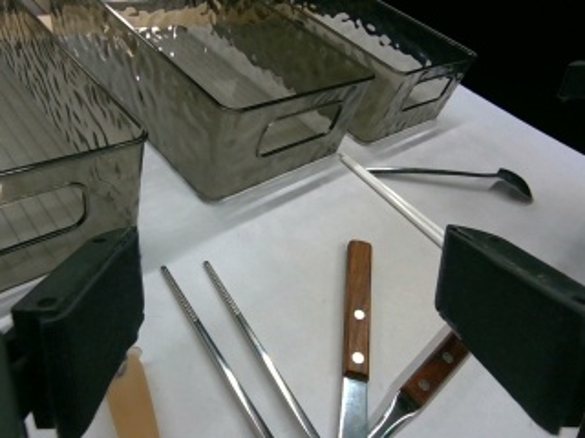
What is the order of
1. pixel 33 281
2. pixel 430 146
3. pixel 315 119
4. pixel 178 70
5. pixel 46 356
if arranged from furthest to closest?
pixel 430 146 → pixel 315 119 → pixel 178 70 → pixel 33 281 → pixel 46 356

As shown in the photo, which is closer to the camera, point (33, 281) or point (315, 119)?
point (33, 281)

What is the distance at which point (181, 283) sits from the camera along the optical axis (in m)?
0.224

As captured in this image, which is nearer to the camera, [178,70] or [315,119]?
[178,70]

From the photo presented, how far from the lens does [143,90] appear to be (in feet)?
0.905

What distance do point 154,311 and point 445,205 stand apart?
26.3 centimetres

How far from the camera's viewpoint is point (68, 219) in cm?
22.7

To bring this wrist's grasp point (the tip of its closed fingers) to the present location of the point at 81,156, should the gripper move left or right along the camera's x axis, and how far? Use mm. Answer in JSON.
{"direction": "left", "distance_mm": 92}

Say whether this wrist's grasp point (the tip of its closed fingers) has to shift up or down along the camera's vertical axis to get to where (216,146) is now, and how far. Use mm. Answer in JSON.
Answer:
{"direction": "up", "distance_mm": 52}

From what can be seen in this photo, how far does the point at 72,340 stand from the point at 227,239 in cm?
19.6

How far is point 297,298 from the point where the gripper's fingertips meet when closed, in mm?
134

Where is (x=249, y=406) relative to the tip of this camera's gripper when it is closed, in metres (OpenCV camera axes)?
(-0.021, 0.083, 0.075)

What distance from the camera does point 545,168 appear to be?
468 millimetres

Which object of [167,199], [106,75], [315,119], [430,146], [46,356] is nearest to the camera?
[46,356]

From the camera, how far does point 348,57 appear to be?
32.6 cm

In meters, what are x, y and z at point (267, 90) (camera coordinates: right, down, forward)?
(-0.026, -0.131, 0.402)

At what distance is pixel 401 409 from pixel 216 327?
10.5 centimetres

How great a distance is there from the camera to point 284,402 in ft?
0.642

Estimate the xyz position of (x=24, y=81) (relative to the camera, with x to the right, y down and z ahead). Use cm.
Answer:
(-21.0, -10.8, 29.2)

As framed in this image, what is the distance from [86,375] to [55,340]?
0.011 m

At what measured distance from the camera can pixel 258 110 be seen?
236mm

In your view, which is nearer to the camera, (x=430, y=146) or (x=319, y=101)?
(x=319, y=101)

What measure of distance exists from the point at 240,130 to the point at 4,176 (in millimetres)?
129

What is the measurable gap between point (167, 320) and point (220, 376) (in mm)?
41

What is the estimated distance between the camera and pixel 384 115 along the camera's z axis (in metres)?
0.370

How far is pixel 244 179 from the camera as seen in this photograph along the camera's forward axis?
282 mm

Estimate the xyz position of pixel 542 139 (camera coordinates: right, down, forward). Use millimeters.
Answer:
(314, -101, 527)
